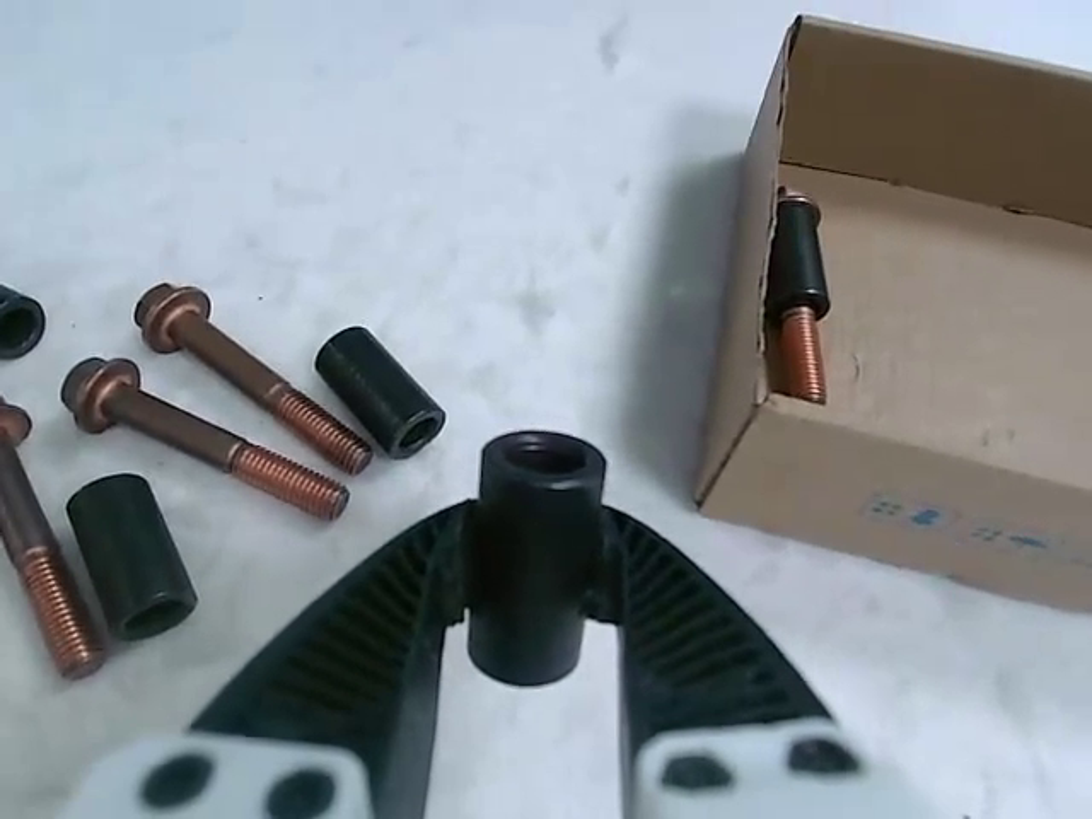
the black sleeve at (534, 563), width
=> roughly 2.3 cm
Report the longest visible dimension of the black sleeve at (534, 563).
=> around 4.0 cm
